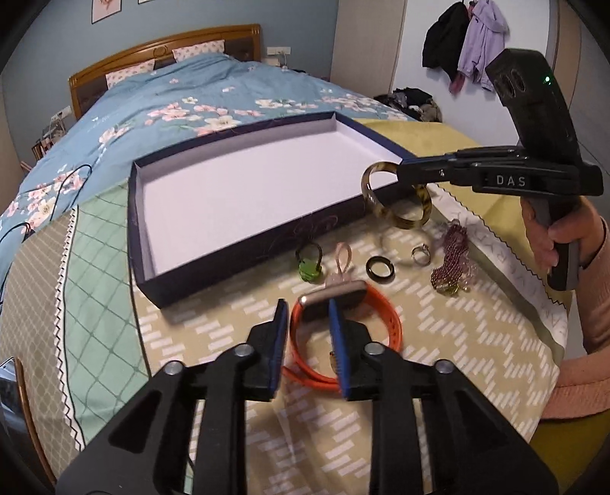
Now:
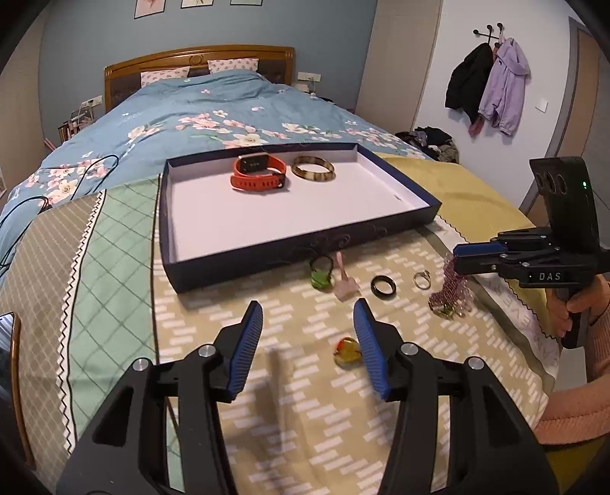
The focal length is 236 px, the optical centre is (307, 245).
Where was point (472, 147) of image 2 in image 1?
[454, 105]
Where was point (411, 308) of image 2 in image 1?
[412, 289]
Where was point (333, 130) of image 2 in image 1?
[309, 100]
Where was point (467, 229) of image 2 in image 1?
[462, 192]
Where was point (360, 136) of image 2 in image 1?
[337, 103]
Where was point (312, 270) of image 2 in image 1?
[299, 262]
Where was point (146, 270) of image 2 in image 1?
[126, 287]
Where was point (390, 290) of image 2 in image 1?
[387, 272]
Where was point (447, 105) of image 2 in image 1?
[424, 64]
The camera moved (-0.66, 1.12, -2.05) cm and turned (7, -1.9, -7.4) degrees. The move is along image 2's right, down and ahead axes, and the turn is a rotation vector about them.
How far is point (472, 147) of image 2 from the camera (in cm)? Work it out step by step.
In image 1: (454, 105)
Lens distortion: too large to triangulate
Estimated depth ≈ 132.7 cm
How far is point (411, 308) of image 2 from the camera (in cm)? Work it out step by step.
In image 1: (412, 289)
Lens distortion: too large to triangulate
Estimated depth ≈ 17.6 cm
